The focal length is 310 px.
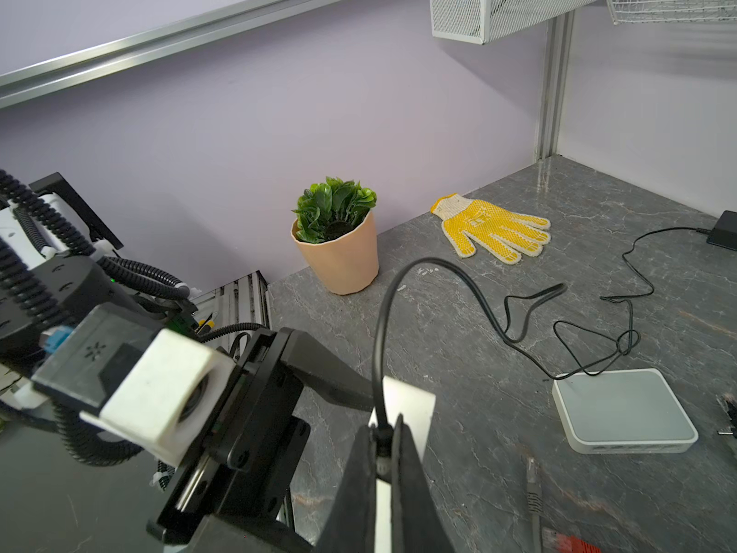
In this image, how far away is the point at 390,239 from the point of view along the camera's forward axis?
63.2cm

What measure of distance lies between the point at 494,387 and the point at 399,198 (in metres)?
0.427

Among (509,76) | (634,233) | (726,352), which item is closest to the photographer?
(726,352)

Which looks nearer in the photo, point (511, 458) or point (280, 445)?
point (280, 445)

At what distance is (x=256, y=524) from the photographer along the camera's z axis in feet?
0.523

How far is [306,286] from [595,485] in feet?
1.577

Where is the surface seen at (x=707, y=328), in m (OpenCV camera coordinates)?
(0.400, 0.057, 0.352)

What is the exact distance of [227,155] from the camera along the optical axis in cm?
53.1

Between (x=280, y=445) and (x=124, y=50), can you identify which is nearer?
(x=280, y=445)

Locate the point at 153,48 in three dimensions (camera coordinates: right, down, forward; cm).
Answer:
(-28.3, -28.2, 41.3)

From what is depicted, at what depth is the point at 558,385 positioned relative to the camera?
1.095 feet

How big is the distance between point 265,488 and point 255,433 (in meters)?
0.040

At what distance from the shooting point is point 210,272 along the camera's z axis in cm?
64.0

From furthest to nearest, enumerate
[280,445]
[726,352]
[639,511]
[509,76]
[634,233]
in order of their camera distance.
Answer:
[509,76], [634,233], [726,352], [639,511], [280,445]

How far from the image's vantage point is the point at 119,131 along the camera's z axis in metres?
0.469

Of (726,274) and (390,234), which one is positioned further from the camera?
(390,234)

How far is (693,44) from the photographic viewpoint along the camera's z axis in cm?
42.6

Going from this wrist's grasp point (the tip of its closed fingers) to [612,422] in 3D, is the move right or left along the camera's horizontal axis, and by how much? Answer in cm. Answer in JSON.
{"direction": "right", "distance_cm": 23.5}

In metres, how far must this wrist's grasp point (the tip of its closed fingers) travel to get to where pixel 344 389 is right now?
0.083

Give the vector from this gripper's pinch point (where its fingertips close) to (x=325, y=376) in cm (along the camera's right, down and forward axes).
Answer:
(-2.6, 0.5, 8.2)

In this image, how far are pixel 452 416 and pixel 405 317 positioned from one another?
157 mm

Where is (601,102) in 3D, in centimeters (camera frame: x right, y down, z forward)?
(45.6, -31.8, 57.8)

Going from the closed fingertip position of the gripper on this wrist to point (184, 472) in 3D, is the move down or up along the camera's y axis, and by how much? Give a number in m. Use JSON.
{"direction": "down", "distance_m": 0.043}

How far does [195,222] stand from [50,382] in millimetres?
537

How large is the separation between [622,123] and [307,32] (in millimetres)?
584

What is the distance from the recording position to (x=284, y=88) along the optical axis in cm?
50.4

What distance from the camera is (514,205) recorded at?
0.604 m
